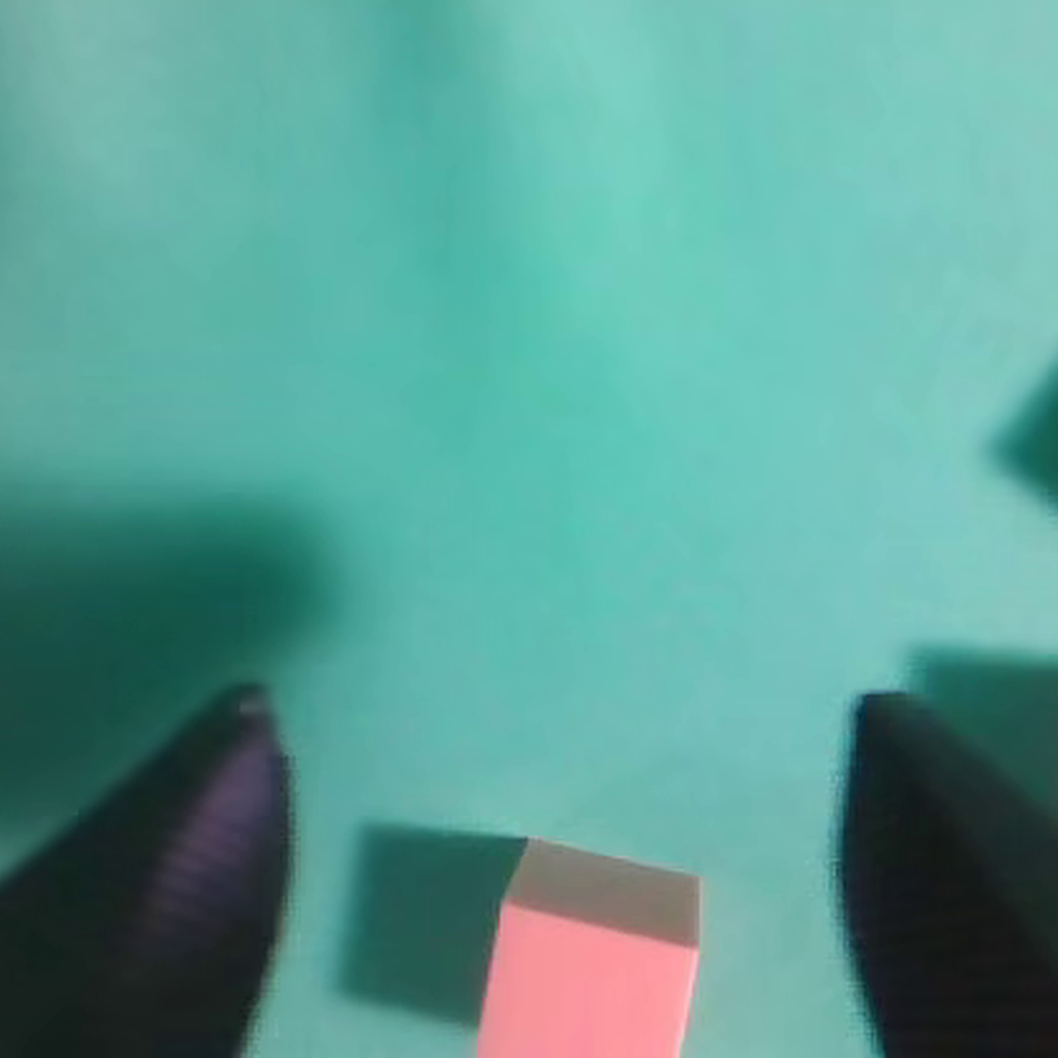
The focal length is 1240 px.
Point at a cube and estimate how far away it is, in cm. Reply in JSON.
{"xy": [594, 963], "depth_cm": 19.7}
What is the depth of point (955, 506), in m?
0.208
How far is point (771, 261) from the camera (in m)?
0.213
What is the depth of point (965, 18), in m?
0.208
